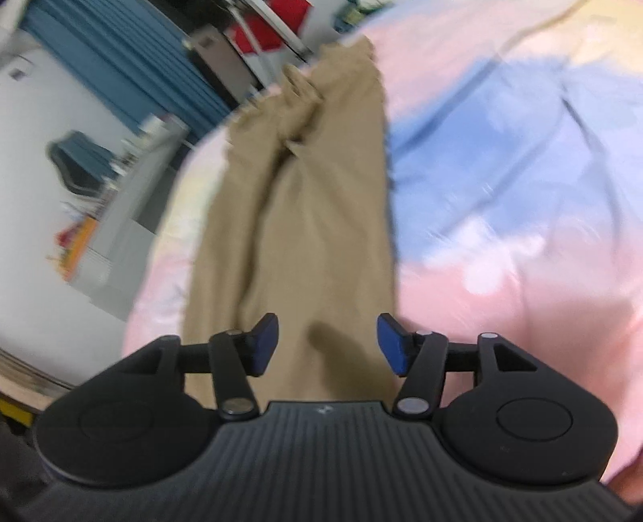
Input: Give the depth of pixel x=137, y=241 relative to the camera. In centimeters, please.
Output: 117.6 cm.
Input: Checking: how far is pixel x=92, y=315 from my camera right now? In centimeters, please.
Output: 116.5 cm.
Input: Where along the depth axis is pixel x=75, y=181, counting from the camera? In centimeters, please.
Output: 121.5 cm.
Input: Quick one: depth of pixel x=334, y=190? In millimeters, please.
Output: 265 mm.
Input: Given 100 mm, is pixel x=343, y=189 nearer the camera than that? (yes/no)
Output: No.
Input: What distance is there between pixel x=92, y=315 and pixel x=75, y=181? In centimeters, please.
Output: 76.1 cm.
